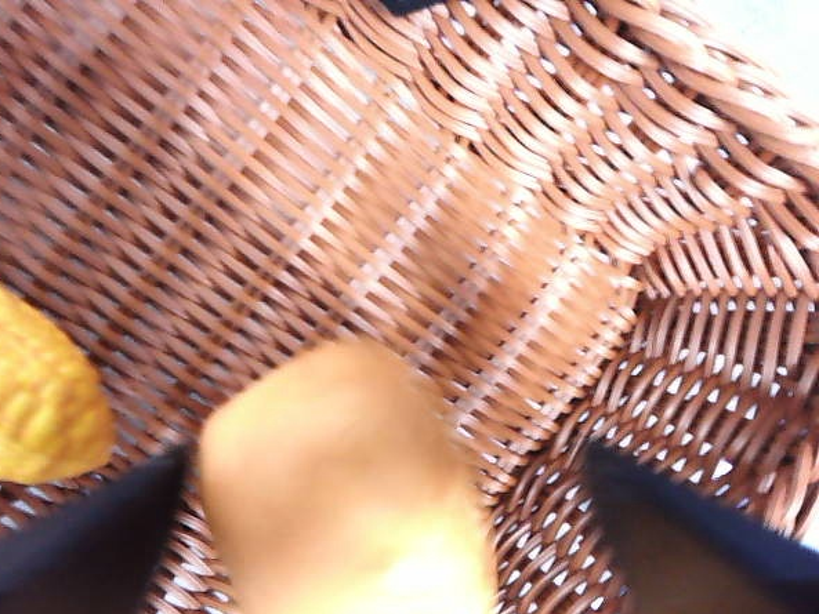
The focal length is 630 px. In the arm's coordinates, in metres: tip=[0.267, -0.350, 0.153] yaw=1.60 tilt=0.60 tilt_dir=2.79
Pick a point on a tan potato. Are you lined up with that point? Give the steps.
Tan potato: at (351, 512)
Where the gripper would land, going straight down: (386, 458)
Error right in the image ≈ -0.013 m
Error up in the image ≈ -0.009 m
Image right, in the arm's axes = (cos(yaw), sin(yaw)) = (cos(1.60), sin(1.60)) = (-0.029, 1.000)
Image up, in the arm's axes = (-sin(yaw), cos(yaw)) = (-1.000, -0.029)
Move = error right × image right + error up × image up = -0.013 × (-0.029, 1.000) + (-0.009) × (-1.000, -0.029) = (0.009, -0.013) m
New position = tip + move = (0.267, -0.350) + (0.009, -0.013) = (0.276, -0.363) m
Distance to move = √(0.009² + (-0.013)²) = 0.016 m
Lined up (within 0.02 m)? 0.016 < 0.02, so yes
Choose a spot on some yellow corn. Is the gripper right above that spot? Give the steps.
Yellow corn: at (11, 374)
Where the gripper would land, going straight down: (386, 458)
Error right in the image ≈ -0.081 m
Error up in the image ≈ 0.019 m
Image right, in the arm's axes = (cos(yaw), sin(yaw)) = (cos(1.60), sin(1.60)) = (-0.029, 1.000)
Image up, in the arm's axes = (-sin(yaw), cos(yaw)) = (-1.000, -0.029)
Move = error right × image right + error up × image up = -0.081 × (-0.029, 1.000) + 0.019 × (-1.000, -0.029) = (-0.017, -0.082) m
New position = tip + move = (0.267, -0.350) + (-0.017, -0.082) = (0.250, -0.432) m
Distance to move = √((-0.017)² + (-0.082)²) = 0.084 m
Lined up (within 0.02 m)? 0.084 ≥ 0.02, so no
